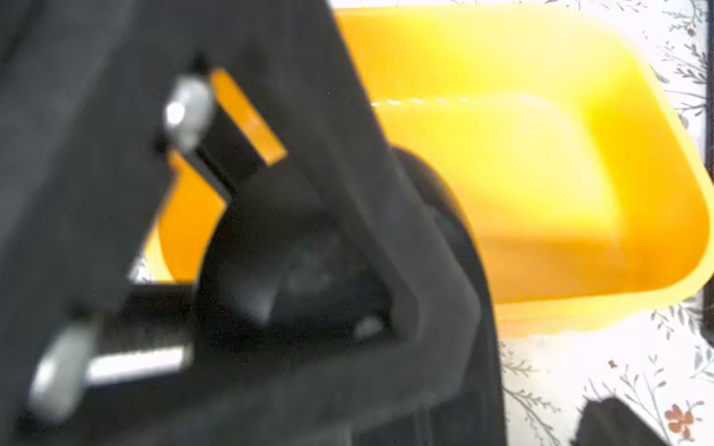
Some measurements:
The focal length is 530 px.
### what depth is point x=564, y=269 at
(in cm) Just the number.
28.4

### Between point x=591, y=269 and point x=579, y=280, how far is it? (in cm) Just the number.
1.0

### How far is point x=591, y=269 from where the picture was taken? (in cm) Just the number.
28.4

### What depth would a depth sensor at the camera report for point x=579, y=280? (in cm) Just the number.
28.0

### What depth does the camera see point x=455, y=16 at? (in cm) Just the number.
28.4

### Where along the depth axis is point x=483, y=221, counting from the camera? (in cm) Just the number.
29.7

